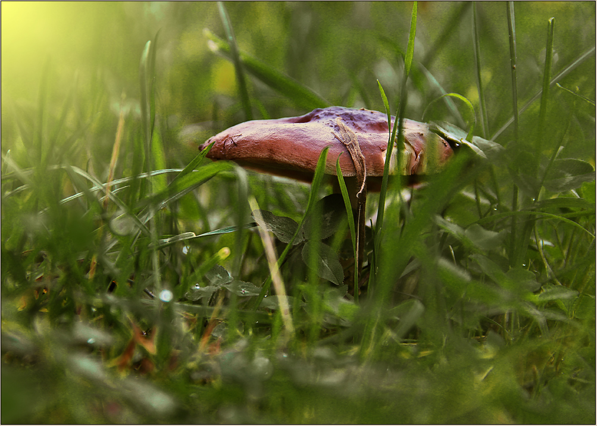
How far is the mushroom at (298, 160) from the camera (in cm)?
56.7
